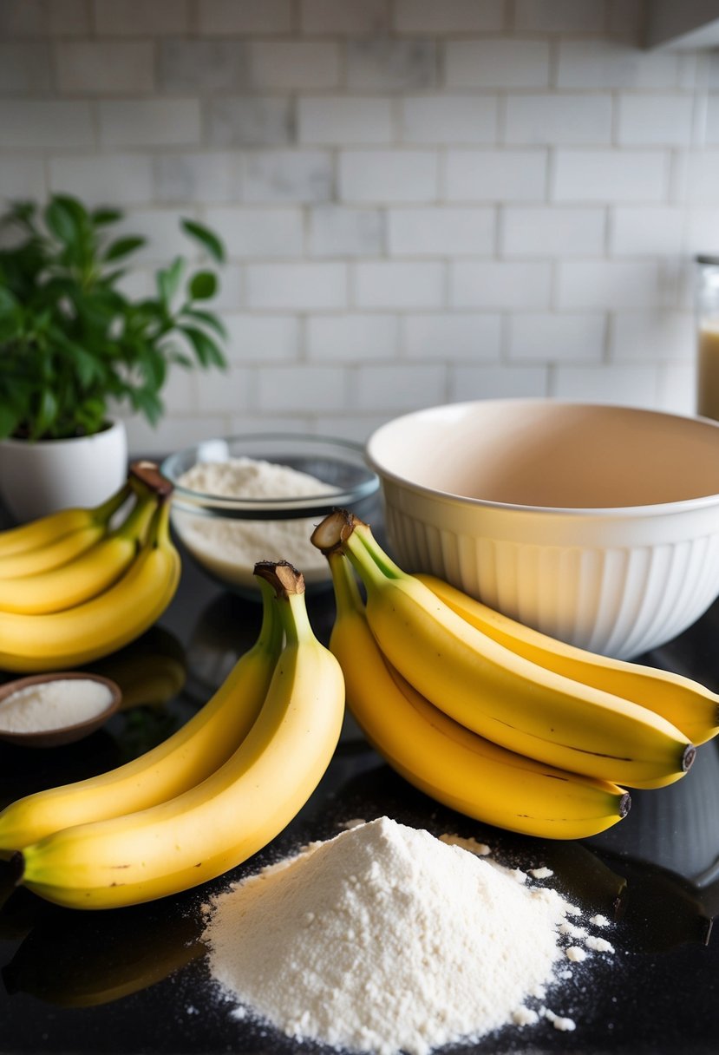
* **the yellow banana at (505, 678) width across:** 37 millimetres
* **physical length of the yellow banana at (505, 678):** 184 millimetres
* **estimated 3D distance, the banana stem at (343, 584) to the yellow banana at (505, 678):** 89 millimetres
